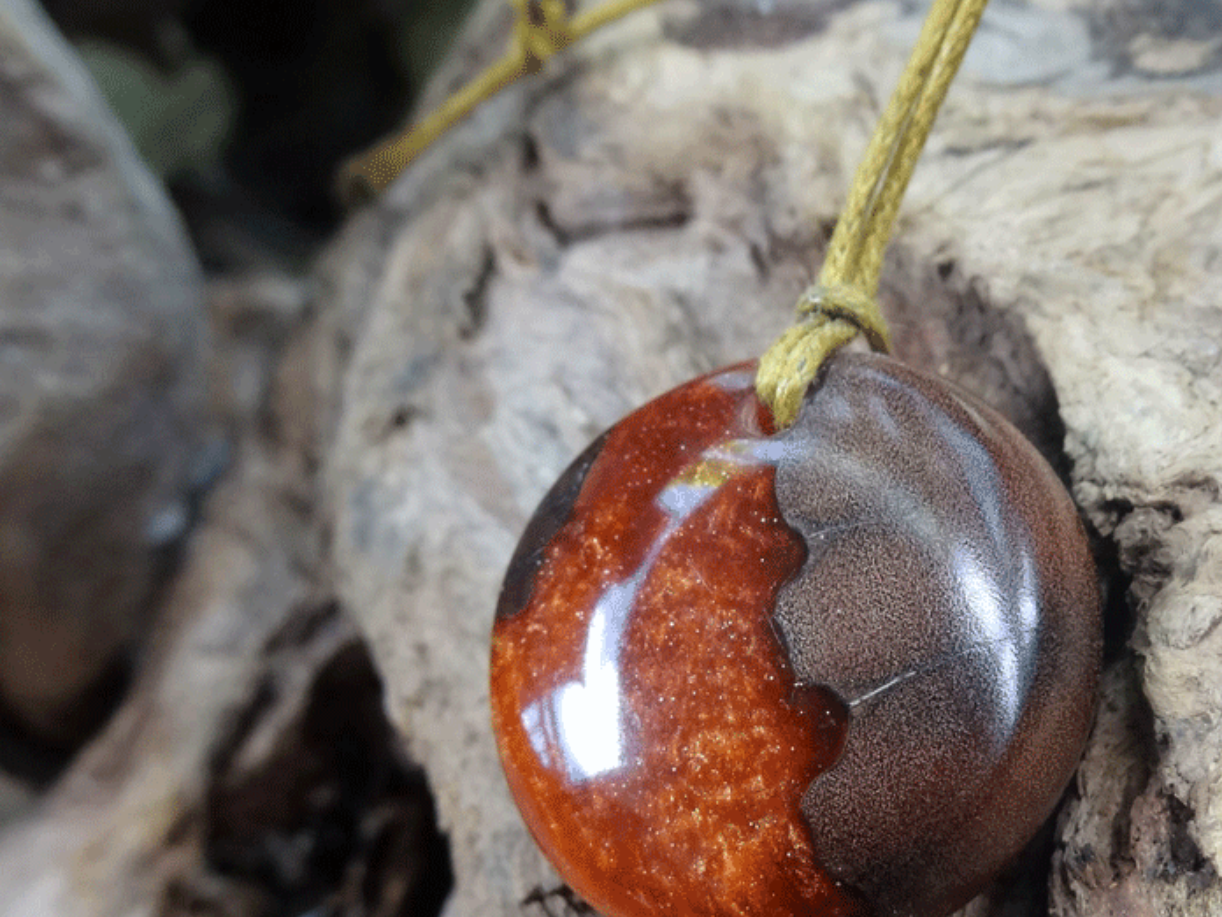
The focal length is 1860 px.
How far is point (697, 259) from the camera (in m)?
0.147
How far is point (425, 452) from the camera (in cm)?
15.0
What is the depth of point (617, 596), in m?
0.106
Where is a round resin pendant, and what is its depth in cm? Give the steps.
Location: (796, 663)
Endpoints: (543, 847), (1049, 473)
Size in pixels = √((1049 − 543)² + (847 − 473)²) = 629 px
Physical size ≈ 3.5 cm
Distance = focal length × physical size ÷ size in pixels = 1860 × 3.5 ÷ 629 = 10.3 cm
